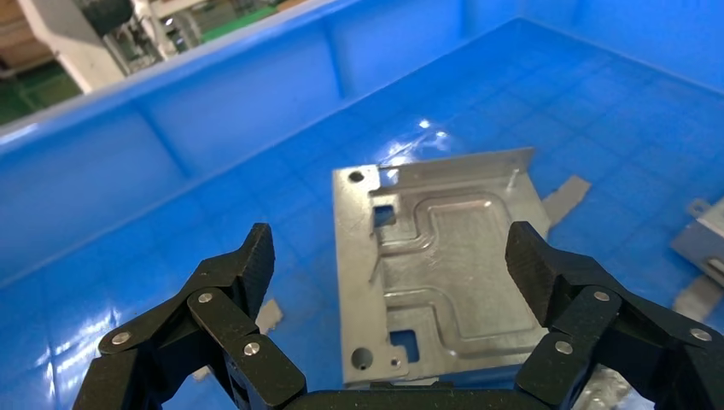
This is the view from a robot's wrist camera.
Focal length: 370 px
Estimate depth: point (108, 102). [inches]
11.9 inches
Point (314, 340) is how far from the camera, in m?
0.275 metres
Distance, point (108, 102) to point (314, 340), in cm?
25.4 centimetres
